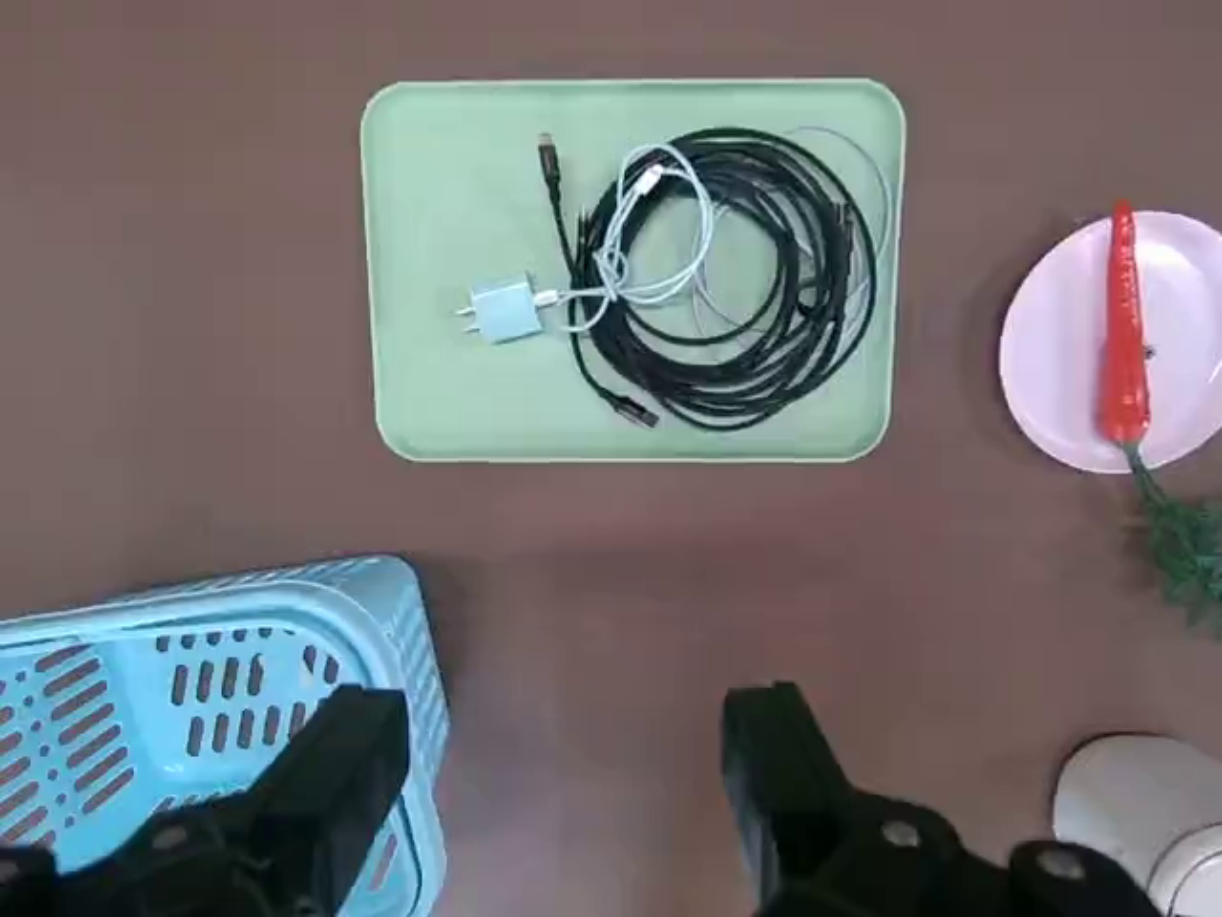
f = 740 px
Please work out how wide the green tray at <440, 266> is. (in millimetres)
About 269 mm
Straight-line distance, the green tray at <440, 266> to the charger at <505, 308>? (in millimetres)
About 56 mm
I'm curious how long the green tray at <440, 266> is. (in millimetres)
About 383 mm
